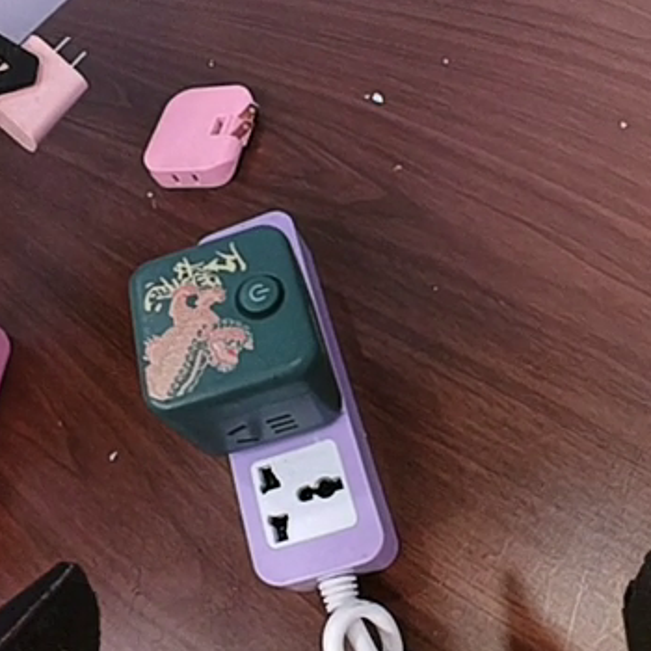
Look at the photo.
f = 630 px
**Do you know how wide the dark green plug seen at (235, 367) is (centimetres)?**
5.6

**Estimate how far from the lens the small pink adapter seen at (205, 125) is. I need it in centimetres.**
34.8

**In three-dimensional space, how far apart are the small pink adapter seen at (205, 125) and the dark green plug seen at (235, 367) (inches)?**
8.1

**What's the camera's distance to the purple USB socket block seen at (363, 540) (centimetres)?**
20.4

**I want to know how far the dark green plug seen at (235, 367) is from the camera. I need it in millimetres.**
181

